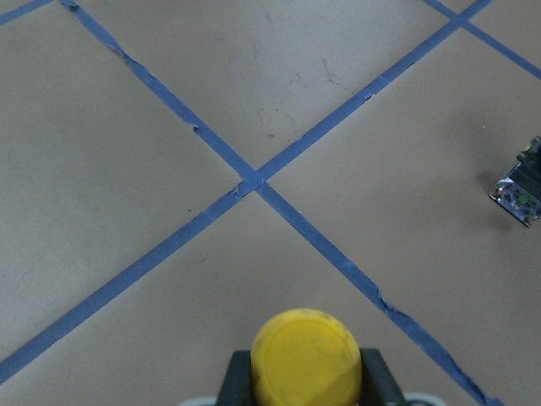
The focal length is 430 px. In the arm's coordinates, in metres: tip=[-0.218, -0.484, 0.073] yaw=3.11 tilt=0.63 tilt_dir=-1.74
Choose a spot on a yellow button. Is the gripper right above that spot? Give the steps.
Yellow button: at (306, 356)
Spot straight below the gripper: (304, 378)
Gap right in the image: about -0.003 m
Gap up in the image: about 0.002 m
Image right, in the arm's axes = (cos(yaw), sin(yaw)) = (cos(3.11), sin(3.11)) = (-1.000, 0.032)
Image up, in the arm's axes = (-sin(yaw), cos(yaw)) = (-0.032, -1.000)
Move = gap right * image right + gap up * image up = -0.003 * (-1.000, 0.032) + 0.002 * (-0.032, -1.000) = (0.003, -0.002) m
Target = tip + move = (-0.218, -0.484) + (0.003, -0.002) = (-0.215, -0.486) m
Length of the move = sqrt(0.003^2 + (-0.002)^2) = 0.004 m
Lined up (within 0.02 m)? 0.004 < 0.02, so yes
